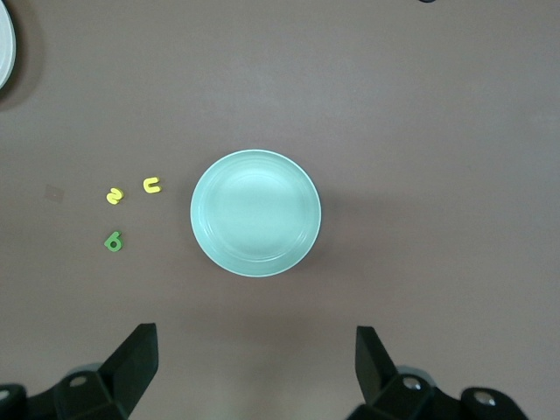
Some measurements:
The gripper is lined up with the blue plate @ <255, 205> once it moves 27 mm left and 26 mm up.
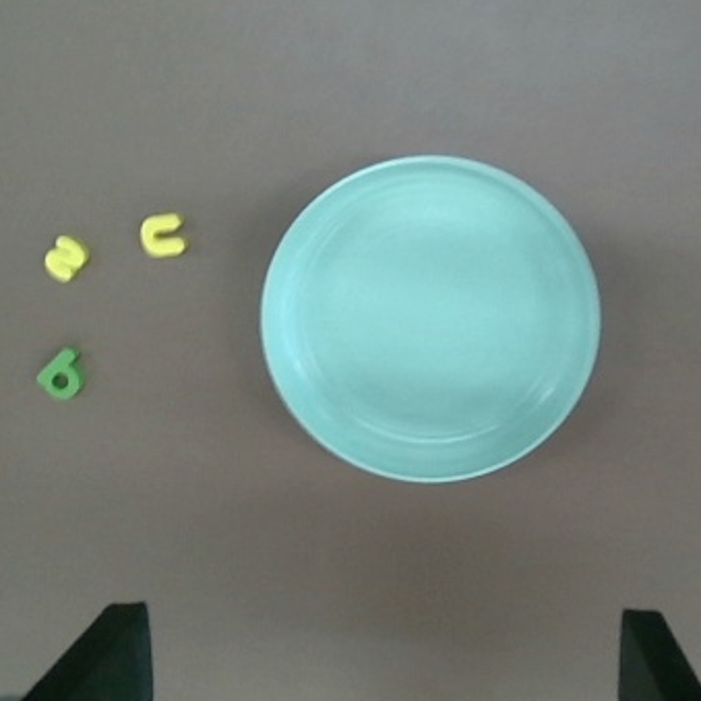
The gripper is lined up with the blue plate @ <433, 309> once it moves 6 mm right and 39 mm up.
